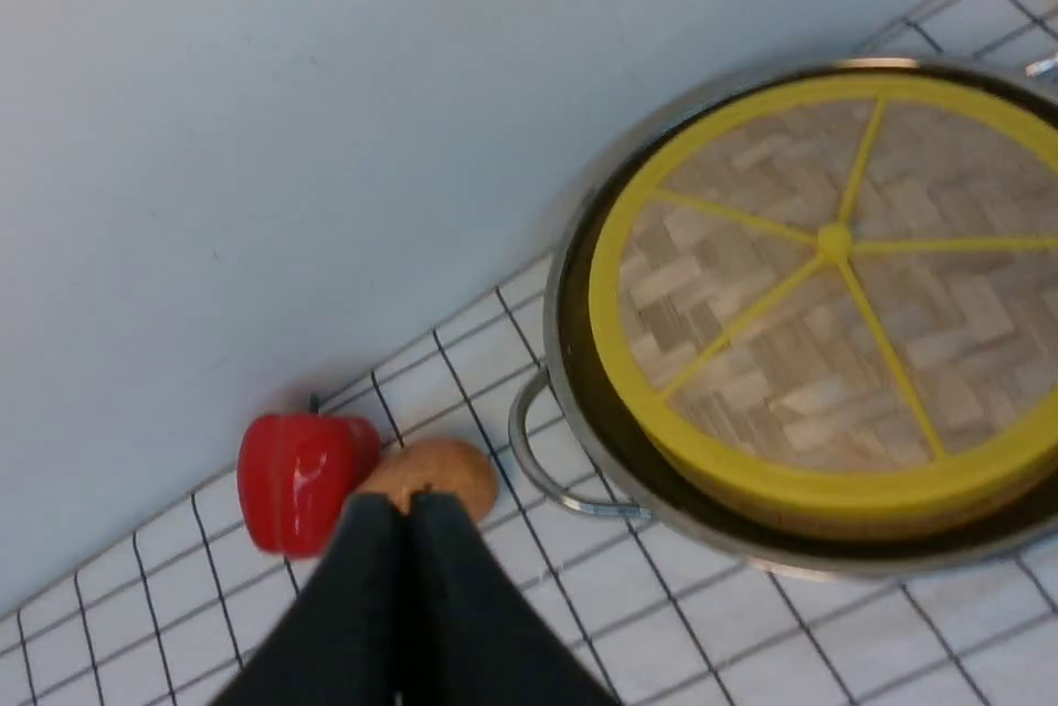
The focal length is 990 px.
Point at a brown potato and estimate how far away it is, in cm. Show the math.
Position in the image: (446, 470)
Opposite edges: (377, 467), (497, 484)
Size in the image = sqrt((497 - 377)^2 + (484 - 467)^2) = 121 px
Physical size: about 6.5 cm
Distance from the camera = focal length * physical size / size in the image = 990 * 6.5 / 121 = 53.2 cm
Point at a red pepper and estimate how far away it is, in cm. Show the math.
Position in the image: (297, 480)
Opposite edges: (299, 559), (314, 412)
Size in the image = sqrt((314 - 299)^2 + (559 - 412)^2) = 148 px
Physical size: about 8.5 cm
Distance from the camera = focal length * physical size / size in the image = 990 * 8.5 / 148 = 56.9 cm
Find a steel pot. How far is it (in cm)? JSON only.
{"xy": [568, 354], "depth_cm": 50.7}
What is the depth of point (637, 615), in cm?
50.0
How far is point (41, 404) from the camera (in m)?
0.527
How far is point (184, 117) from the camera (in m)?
0.409
